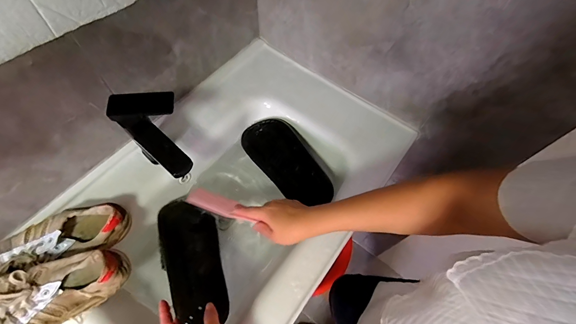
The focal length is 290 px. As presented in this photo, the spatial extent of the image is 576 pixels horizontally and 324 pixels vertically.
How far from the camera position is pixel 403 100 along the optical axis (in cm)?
62.4

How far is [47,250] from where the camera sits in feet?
1.597

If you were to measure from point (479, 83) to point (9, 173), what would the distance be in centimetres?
78.3

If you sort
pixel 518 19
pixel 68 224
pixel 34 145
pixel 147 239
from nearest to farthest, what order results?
pixel 518 19
pixel 34 145
pixel 68 224
pixel 147 239

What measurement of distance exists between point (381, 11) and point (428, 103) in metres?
0.206

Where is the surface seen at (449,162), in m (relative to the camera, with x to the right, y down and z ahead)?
(0.388, 0.002, 0.701)

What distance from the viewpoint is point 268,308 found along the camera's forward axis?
480 millimetres

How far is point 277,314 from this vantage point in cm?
47.6

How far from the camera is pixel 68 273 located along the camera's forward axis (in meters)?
0.464

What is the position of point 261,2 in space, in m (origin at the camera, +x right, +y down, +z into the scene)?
(-0.063, -0.383, 0.701)

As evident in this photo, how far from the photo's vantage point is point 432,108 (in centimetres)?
60.0

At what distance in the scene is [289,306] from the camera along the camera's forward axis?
0.481 meters

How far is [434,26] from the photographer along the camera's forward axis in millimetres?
478

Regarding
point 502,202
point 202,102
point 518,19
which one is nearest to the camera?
point 502,202

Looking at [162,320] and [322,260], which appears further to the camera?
[322,260]

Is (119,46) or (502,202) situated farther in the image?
(119,46)

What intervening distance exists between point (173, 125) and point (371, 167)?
0.447m

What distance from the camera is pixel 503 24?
0.425 metres

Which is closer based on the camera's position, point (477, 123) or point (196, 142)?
point (477, 123)

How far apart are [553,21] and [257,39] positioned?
1.941 feet

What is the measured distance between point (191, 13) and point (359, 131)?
0.423m

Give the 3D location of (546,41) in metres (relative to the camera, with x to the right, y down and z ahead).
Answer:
(0.362, -0.169, 0.408)

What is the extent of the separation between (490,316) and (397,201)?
191 millimetres
